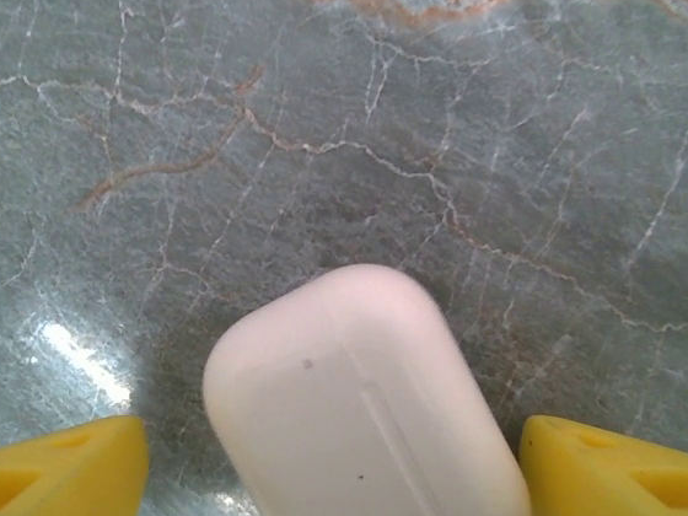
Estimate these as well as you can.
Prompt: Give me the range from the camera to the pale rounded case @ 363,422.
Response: 7.6 cm

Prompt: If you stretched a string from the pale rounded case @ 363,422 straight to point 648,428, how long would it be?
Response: 5.8 cm

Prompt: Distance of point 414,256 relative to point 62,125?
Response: 7.5 cm

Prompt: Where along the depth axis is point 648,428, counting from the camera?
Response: 9.3 cm

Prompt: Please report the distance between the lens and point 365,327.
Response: 7.5 cm

